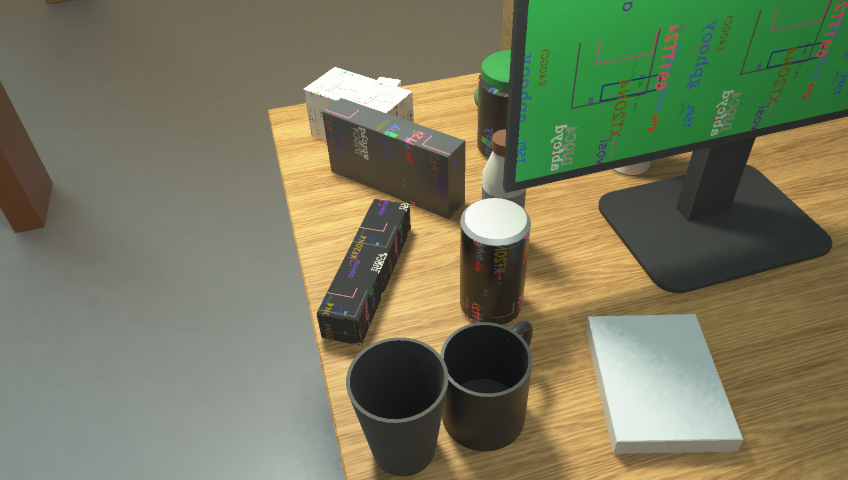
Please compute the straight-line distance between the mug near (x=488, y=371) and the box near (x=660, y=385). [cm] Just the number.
15.5
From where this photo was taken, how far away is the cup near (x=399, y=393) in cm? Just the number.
60.2
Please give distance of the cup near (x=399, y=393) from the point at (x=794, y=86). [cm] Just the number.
49.4
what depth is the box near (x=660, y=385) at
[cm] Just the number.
62.1
